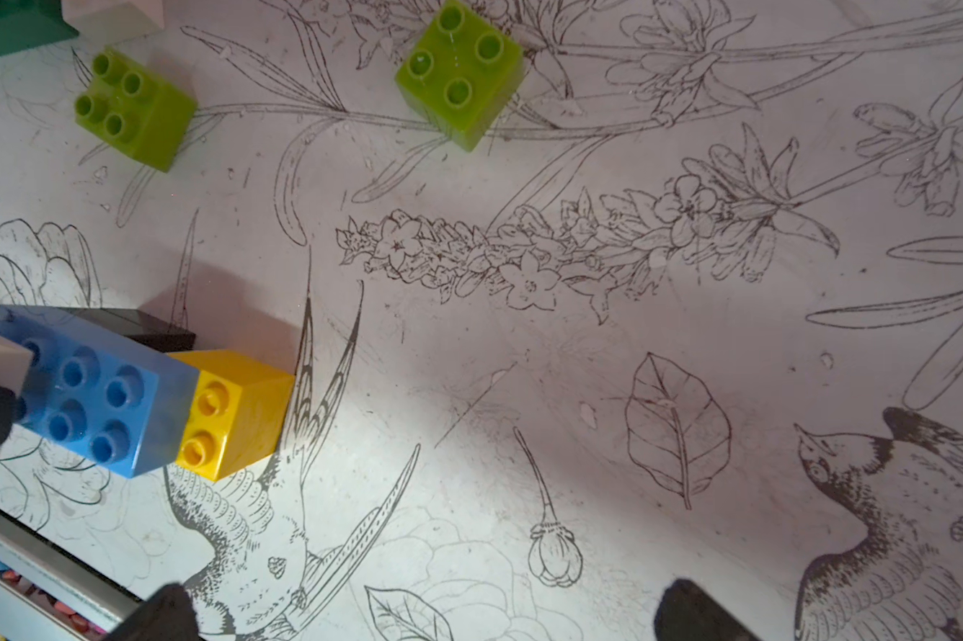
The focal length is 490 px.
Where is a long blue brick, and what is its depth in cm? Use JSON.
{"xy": [107, 393], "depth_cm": 14.2}
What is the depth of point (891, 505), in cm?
15.5
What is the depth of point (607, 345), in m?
0.172
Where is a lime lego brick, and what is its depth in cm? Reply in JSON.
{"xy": [462, 69], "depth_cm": 16.3}
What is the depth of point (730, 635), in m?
0.077
